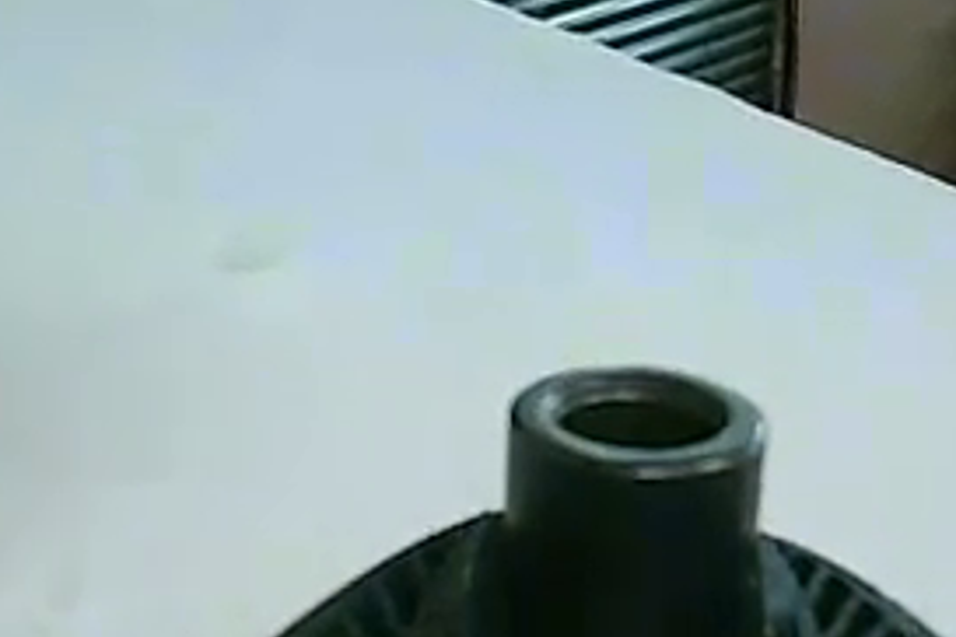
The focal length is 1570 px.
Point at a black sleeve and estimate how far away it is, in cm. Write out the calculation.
Pixel: (628, 614)
Edge pixels: (470, 630), (765, 630)
Span in pixels = 765 - 470 = 295 px
Actual span ≈ 2.3 cm
Distance from the camera = focal length × actual span / span in pixels = 1570 × 2.3 / 295 = 12.2 cm
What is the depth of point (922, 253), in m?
0.464
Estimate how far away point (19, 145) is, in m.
0.447
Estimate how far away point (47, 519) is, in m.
0.317
